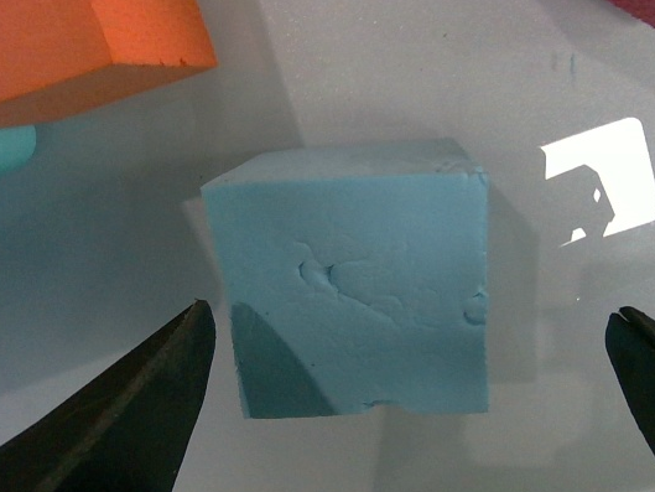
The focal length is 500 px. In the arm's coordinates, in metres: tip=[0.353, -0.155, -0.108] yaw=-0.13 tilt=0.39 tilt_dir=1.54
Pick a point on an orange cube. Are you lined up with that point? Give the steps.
Orange cube: at (66, 1)
Going straight down, the gripper lands at: (403, 312)
Gap right in the image ≈ -0.073 m
Gap up in the image ≈ 0.065 m
Image right, in the arm's axes = (cos(yaw), sin(yaw)) = (cos(-0.13), sin(-0.13)) = (0.992, -0.130)
Image up, in the arm's axes = (-sin(yaw), cos(yaw)) = (0.130, 0.992)
Move = gap right * image right + gap up * image up = -0.073 * (0.992, -0.130) + 0.065 * (0.130, 0.992) = (-0.064, 0.074) m
Goal = tip + move = (0.353, -0.155) + (-0.064, 0.074) = (0.289, -0.081) m
Distance to move = sqrt((-0.064)^2 + 0.074^2) = 0.098 m
Lined up (within 0.02 m)? 0.098 >= 0.02, so no
